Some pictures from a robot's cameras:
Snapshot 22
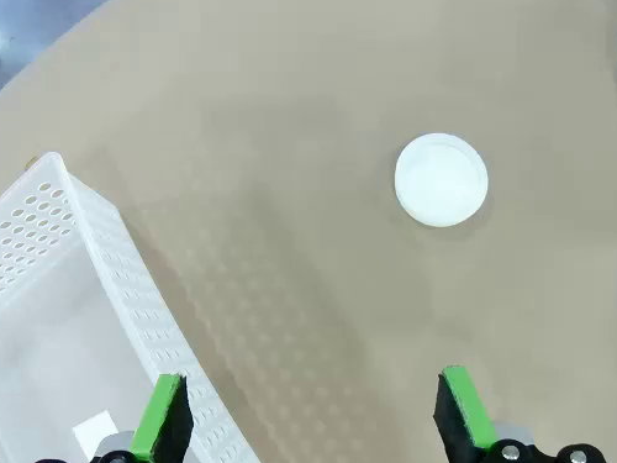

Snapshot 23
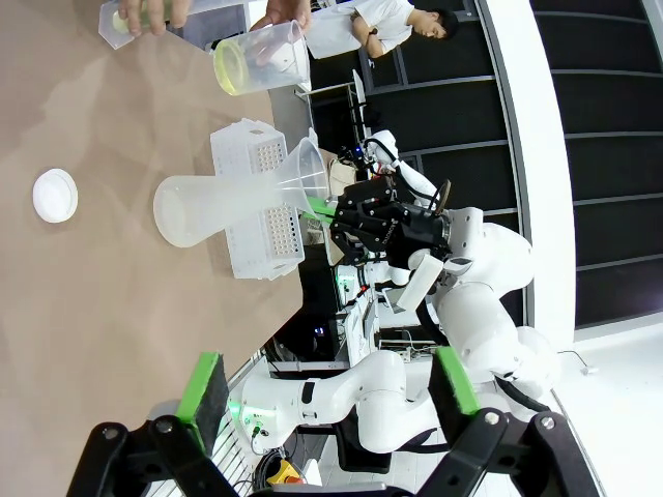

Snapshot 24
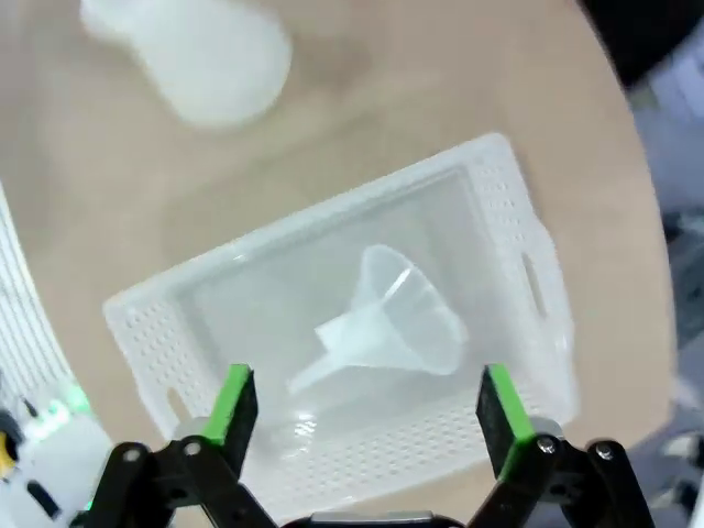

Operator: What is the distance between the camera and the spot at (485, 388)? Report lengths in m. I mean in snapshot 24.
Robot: 0.13m
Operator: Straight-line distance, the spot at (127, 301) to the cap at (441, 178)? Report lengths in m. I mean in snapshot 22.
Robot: 0.18m
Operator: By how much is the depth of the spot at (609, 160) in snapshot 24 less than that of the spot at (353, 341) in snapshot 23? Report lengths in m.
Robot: 1.70m
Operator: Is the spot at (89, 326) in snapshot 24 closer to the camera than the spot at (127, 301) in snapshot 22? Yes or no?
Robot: No
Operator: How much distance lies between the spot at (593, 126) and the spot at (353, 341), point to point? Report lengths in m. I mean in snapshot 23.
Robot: 4.01m
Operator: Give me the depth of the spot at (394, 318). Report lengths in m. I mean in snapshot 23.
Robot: 2.98m
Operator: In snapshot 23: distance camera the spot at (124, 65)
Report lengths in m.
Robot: 0.41m
